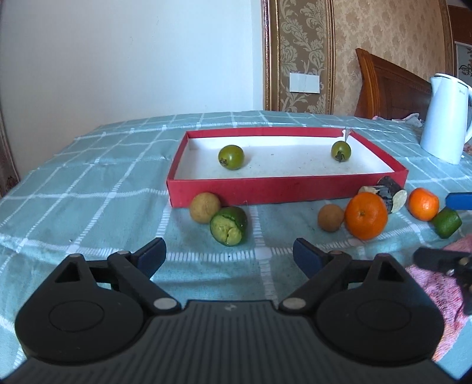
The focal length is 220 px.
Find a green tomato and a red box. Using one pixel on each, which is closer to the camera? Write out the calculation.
Green tomato: pixel (232, 155), depth ~ 28.5 cm
Red box: pixel (289, 164), depth ~ 31.6 cm
Depths: 28.5 < 31.6
Closer to the camera: green tomato
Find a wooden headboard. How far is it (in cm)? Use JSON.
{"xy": [392, 92], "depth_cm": 100.7}
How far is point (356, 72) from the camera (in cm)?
98.8
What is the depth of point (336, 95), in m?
1.02
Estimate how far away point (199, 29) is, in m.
0.72
